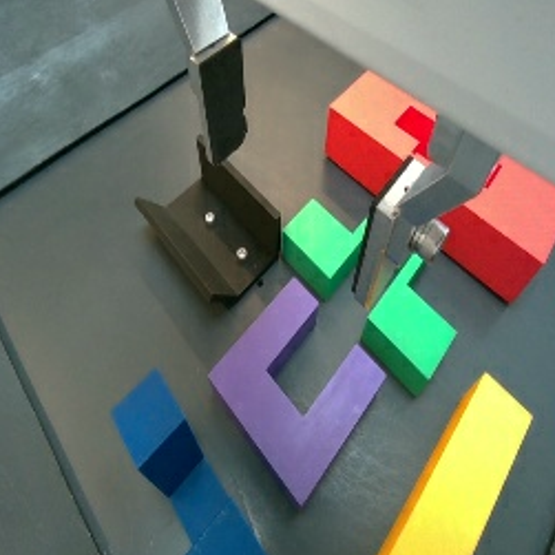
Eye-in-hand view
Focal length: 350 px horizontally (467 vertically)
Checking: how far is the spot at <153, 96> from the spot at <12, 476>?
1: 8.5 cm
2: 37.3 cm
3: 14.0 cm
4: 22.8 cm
2
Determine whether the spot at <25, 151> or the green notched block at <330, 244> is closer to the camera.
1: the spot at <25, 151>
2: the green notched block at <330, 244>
2
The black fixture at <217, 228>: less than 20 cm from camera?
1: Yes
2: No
2
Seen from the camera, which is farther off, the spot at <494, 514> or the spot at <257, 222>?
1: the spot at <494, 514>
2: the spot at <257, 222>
2
